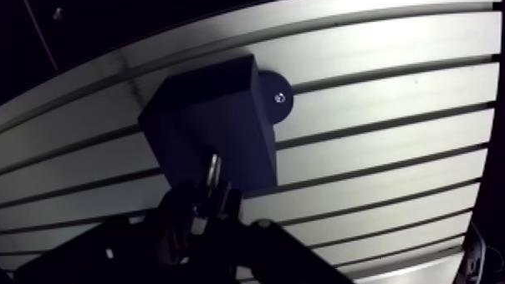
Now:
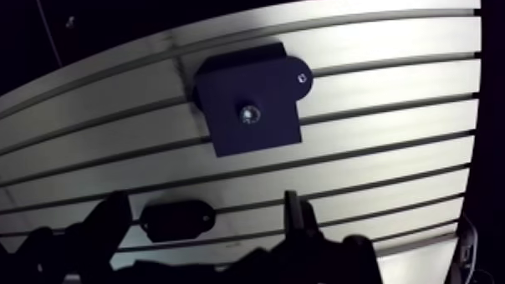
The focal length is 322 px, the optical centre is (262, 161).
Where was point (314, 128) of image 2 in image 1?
[299, 150]
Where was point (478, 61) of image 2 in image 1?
[496, 65]
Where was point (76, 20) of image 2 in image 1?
[63, 12]
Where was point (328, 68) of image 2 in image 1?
[312, 83]
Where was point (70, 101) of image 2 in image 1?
[30, 132]
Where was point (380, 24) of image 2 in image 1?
[377, 25]
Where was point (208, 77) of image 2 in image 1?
[155, 118]
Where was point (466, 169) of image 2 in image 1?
[477, 184]
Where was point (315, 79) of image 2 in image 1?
[297, 96]
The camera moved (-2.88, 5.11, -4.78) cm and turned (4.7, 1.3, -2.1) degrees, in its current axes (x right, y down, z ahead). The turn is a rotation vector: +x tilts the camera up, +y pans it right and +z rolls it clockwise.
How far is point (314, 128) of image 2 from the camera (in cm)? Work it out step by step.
In image 1: (299, 150)
Lens distortion: small
With the camera's turn undone = (299, 150) rotated by (-4.7, -1.3, 2.1) degrees = (292, 178)
Shift in y = 178 - 128 = 50 px
Pixels from centre = 178 - 161 = 17 px
Depth = (focal length * move down - pixels from centre * move ahead) / shift = (322 * 5.11 - 17 * (-4.78)) / 50 = (1645.42 - (-81.26)) / 50 = 1726.68 / 50 = 34.5 cm
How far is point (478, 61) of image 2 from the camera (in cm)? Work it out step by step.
In image 1: (496, 65)
Lens distortion: too large to triangulate
Depth by eye ≈ 29.2 cm
